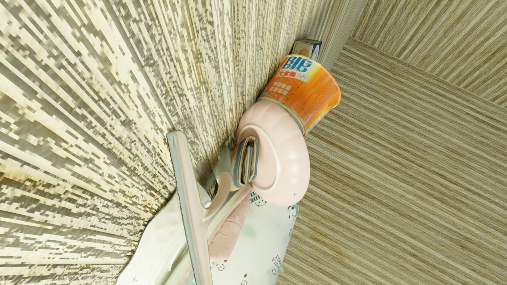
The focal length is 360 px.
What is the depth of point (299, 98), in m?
0.684
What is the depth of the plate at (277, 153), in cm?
63.8
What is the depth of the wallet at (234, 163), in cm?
63.1
